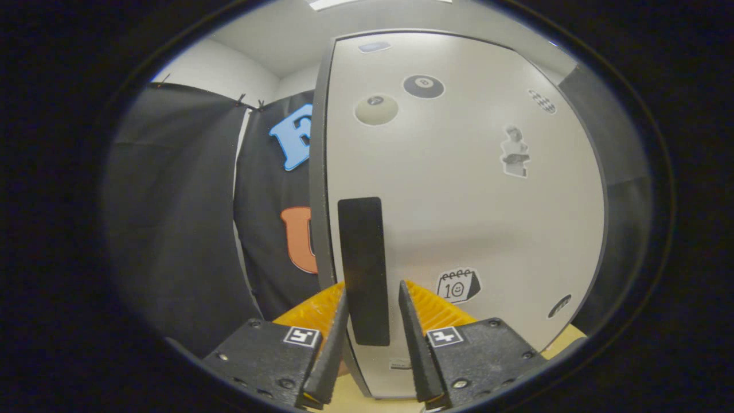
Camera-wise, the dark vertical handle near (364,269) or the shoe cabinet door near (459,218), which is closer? the dark vertical handle
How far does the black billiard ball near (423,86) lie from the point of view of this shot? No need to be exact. 152 millimetres
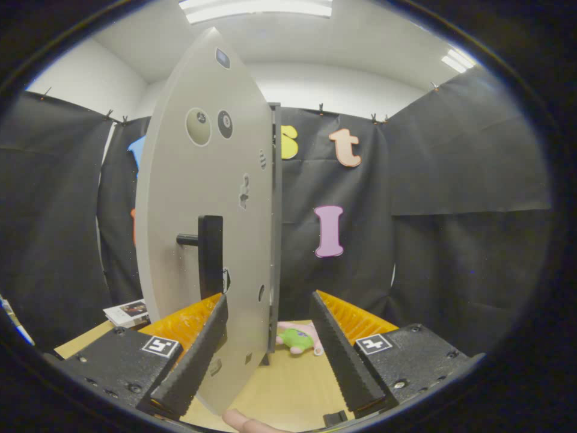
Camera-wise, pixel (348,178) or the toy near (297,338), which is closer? the toy near (297,338)
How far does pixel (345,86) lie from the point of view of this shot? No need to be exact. 1366 millimetres
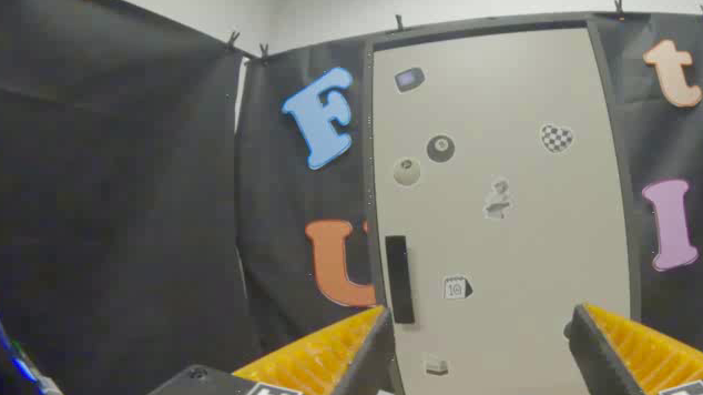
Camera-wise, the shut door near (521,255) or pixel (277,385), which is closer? pixel (277,385)
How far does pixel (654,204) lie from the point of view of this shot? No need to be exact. 762 millimetres
